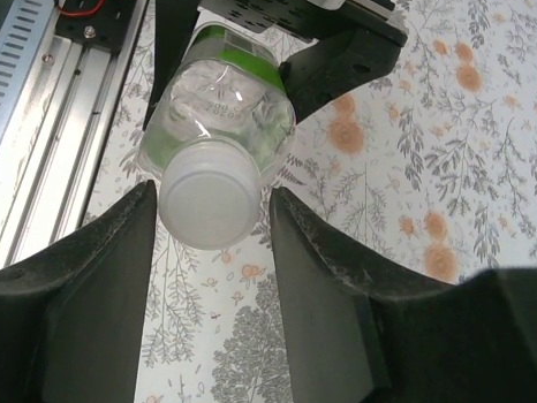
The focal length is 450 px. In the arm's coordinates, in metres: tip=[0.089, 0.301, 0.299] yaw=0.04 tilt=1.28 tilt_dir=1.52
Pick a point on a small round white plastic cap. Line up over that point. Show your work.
Small round white plastic cap: pixel (210, 199)
Spot straight below the gripper: (212, 195)
Offset right in the image ≈ -0.003 m
Offset up in the image ≈ -0.003 m
Image right, in the arm's axes = (cos(yaw), sin(yaw)) = (cos(0.04), sin(0.04)) = (0.999, 0.040)
Image up, in the arm's axes = (-sin(yaw), cos(yaw)) = (-0.040, 0.999)
Move = offset right × image right + offset up × image up = -0.003 × (0.999, 0.040) + (-0.003) × (-0.040, 0.999) = (-0.003, -0.003) m
Goal = tip + move = (0.089, 0.301) + (-0.003, -0.003) = (0.086, 0.298) m
Length of the move = √((-0.003)² + (-0.003)²) = 0.004 m
Lined up already (within 0.02 m)? 0.004 < 0.02, so yes
